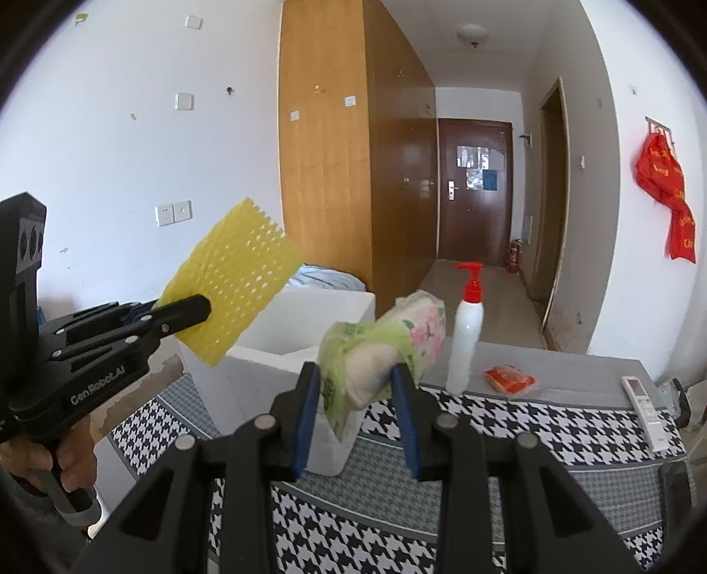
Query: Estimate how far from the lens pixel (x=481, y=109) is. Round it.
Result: 9 feet
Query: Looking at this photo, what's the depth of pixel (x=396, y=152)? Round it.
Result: 6 feet
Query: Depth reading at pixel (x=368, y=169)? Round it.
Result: 4 feet
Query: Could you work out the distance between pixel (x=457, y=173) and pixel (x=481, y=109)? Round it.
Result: 3 feet
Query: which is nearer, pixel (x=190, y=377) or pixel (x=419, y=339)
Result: Pixel (x=419, y=339)
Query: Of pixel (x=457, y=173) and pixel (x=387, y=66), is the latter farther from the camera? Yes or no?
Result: No
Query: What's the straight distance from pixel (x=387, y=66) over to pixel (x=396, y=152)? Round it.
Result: 2 feet
